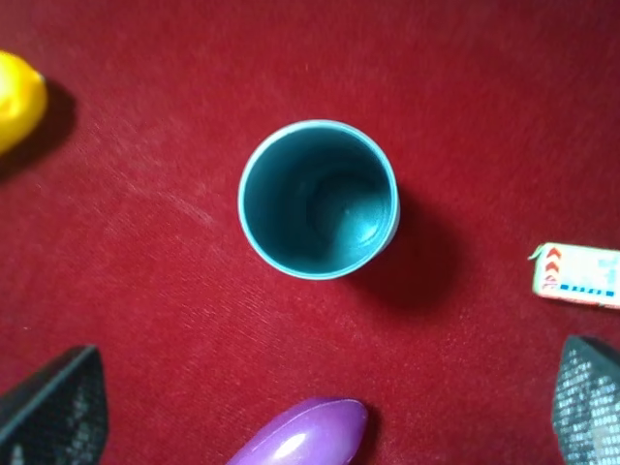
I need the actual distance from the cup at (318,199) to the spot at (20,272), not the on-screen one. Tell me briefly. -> About 21.1cm.
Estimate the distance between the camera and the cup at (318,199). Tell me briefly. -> That's 36.7cm.
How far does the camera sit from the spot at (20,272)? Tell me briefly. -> 40.5cm.
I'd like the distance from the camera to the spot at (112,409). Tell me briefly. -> Estimated at 39.2cm.
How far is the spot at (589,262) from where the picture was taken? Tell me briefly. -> Close to 32.3cm.
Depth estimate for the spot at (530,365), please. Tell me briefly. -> The camera is 34.2cm from the spot at (530,365).
